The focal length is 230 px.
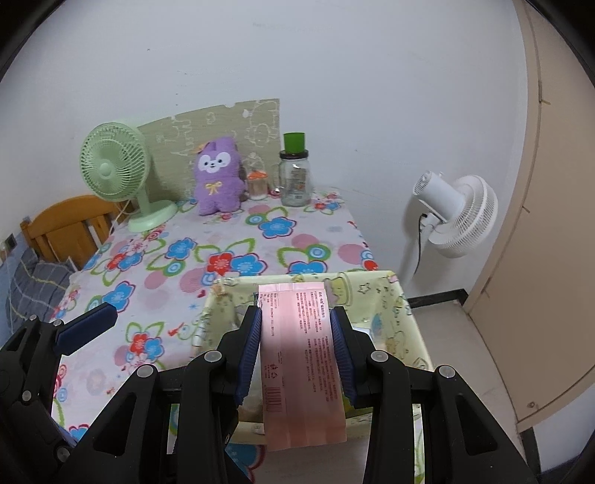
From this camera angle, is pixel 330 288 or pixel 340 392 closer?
pixel 340 392

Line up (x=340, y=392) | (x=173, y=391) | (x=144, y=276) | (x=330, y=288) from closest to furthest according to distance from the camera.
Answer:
(x=173, y=391)
(x=340, y=392)
(x=330, y=288)
(x=144, y=276)

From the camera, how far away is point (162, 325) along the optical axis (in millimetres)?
296

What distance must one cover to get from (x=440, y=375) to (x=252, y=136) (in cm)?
67.6

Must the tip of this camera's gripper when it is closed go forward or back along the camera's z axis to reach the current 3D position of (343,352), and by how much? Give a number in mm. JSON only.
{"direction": "back", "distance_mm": 44}

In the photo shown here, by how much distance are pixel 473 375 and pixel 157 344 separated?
130.2 cm

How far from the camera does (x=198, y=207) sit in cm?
56.4

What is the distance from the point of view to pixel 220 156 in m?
0.546

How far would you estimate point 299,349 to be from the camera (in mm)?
107

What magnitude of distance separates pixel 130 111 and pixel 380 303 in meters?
0.827

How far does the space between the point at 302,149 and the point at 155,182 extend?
0.501m

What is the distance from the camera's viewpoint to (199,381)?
0.206 ft

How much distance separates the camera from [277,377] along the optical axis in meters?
0.098

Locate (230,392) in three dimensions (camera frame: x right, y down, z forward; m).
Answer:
(-0.022, 0.046, 0.065)

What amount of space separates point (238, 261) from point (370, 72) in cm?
62.7

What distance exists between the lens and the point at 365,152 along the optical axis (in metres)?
0.633

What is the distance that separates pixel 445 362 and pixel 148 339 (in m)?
1.217

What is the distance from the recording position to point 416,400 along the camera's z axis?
0.209 feet

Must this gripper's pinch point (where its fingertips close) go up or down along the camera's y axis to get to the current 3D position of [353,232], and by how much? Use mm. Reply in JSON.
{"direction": "up", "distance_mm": 85}

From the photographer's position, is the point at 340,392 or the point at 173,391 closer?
the point at 173,391

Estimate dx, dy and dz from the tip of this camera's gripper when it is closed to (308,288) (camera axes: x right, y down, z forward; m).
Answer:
(0.006, -0.018, 0.002)

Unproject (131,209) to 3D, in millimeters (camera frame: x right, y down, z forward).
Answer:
(-591, -164, 660)

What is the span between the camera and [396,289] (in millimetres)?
214

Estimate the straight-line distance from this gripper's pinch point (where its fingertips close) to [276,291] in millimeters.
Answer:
20

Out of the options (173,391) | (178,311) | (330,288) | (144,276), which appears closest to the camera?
(173,391)

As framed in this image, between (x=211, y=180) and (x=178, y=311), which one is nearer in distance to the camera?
(x=178, y=311)

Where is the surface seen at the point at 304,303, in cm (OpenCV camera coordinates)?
(0.5, 2.7, 12.4)
